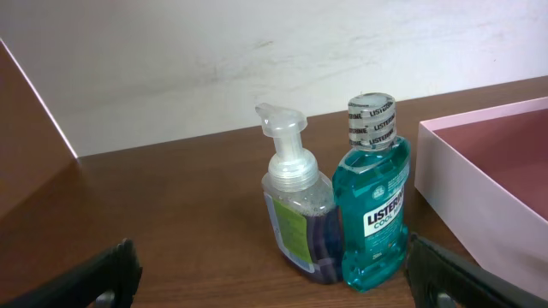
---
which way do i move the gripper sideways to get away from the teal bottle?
Left
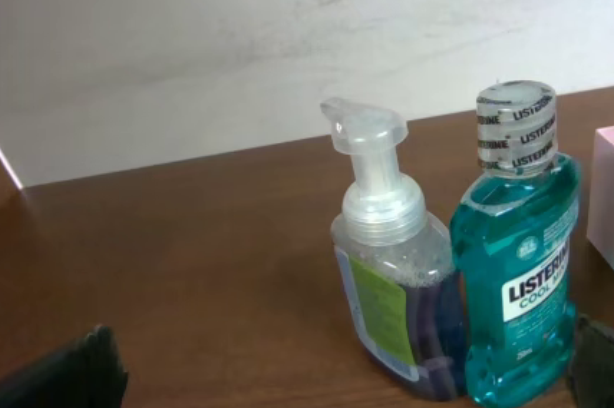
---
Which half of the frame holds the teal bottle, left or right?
Right
